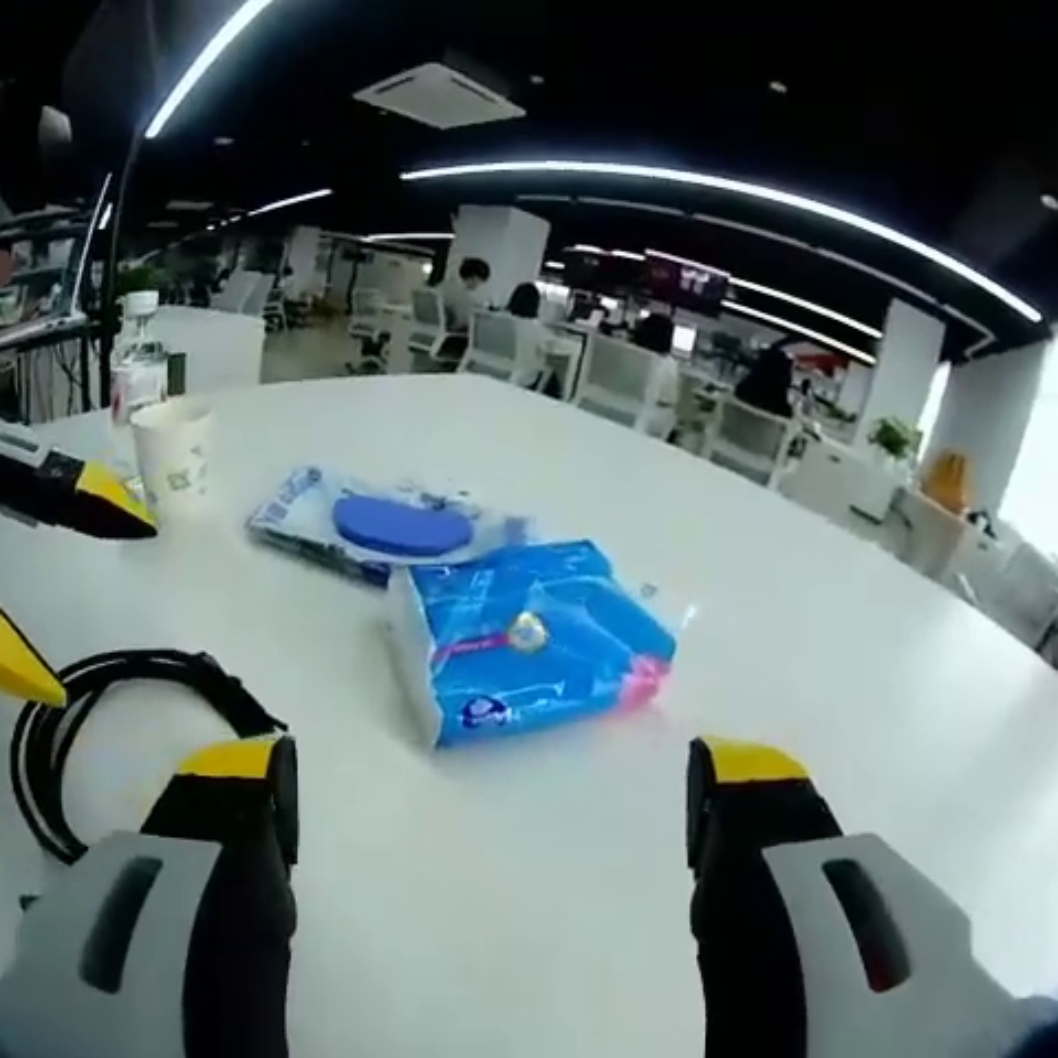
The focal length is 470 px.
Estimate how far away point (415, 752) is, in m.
0.202
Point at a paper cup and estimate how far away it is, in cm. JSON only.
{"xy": [168, 430], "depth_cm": 28.2}
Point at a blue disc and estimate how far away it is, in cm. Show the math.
Pixel: (389, 527)
Endpoints: (334, 517), (469, 541)
Size in pixels = sqrt((469 - 334)**2 + (541 - 517)**2) = 137 px
Physical size ~ 10.5 cm
Distance from the camera = focal length * physical size / size in pixels = 470 * 10.5 / 137 = 36.0 cm
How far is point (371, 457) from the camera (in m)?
0.515
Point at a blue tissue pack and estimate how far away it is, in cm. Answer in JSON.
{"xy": [516, 640], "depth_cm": 21.3}
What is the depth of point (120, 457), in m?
0.403
